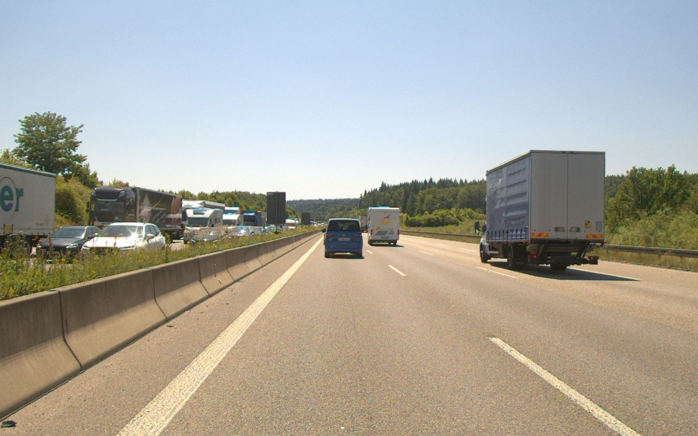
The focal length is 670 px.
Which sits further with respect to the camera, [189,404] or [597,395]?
[597,395]

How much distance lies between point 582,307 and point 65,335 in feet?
32.7

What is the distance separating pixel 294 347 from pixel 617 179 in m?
16.2

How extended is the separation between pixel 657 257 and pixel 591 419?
28.6m

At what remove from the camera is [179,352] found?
8.00m

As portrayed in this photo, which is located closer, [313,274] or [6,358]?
[6,358]

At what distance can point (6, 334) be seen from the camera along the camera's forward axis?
18.4ft

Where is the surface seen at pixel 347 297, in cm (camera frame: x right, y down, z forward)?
(-4, 162, 1431)

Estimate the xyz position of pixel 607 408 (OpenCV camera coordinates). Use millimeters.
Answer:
(2222, 1567, 5767)

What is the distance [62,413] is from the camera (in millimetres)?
5459

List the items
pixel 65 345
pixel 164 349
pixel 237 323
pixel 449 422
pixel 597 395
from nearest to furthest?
pixel 449 422, pixel 597 395, pixel 65 345, pixel 164 349, pixel 237 323

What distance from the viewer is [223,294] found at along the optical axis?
48.2 ft

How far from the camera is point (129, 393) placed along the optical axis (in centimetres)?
609

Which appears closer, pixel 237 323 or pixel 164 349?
pixel 164 349

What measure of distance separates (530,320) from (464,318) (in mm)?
1095

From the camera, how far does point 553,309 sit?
42.3ft

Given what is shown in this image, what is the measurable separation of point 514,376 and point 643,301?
9.06m

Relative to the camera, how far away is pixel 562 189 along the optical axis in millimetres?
21499

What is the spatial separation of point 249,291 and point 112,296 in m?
7.10

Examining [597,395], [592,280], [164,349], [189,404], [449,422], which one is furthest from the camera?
[592,280]

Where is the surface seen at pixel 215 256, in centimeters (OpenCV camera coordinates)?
(-311, 85, 1568)

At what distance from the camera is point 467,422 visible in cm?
535

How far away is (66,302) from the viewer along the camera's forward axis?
6.91 metres
